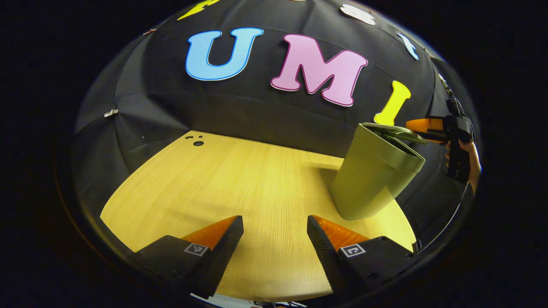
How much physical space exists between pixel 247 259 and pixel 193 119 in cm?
72.1

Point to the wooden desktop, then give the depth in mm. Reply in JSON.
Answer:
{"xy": [222, 184], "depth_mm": 424}

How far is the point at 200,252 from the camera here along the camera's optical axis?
61 millimetres

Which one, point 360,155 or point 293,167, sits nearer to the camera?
point 360,155

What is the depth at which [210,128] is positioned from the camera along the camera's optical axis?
650mm

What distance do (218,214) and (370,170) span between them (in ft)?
1.350

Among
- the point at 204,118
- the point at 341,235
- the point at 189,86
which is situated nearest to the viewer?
the point at 341,235

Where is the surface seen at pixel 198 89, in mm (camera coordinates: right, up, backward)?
(-347, 360, -475)

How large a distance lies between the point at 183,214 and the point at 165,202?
0.079m

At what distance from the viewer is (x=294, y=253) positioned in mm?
255

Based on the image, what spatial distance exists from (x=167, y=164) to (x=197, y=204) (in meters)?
0.262

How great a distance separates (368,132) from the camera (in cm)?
28.4

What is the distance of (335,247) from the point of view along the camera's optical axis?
0.078 metres

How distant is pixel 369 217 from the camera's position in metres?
0.371

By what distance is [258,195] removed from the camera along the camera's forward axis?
1.363 ft

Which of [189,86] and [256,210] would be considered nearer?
[256,210]

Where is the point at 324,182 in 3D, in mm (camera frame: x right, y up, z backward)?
(207, -110, -534)

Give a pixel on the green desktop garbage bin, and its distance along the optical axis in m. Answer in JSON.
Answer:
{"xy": [372, 179], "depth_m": 0.268}

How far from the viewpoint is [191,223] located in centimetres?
26.9
